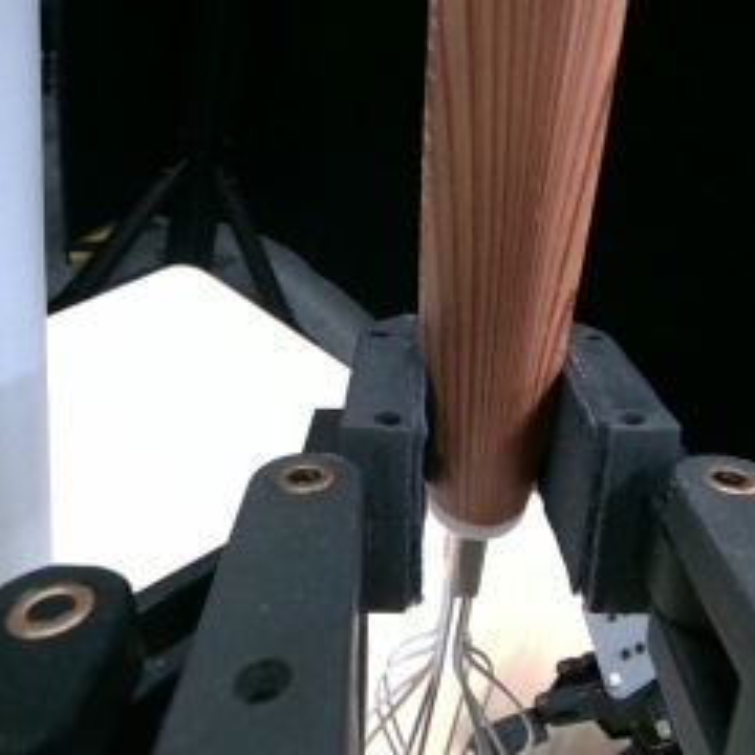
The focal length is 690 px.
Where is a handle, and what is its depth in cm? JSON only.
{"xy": [523, 55], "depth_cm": 6.9}
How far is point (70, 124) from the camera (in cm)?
130.5
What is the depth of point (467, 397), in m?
0.093
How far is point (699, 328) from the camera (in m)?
1.123
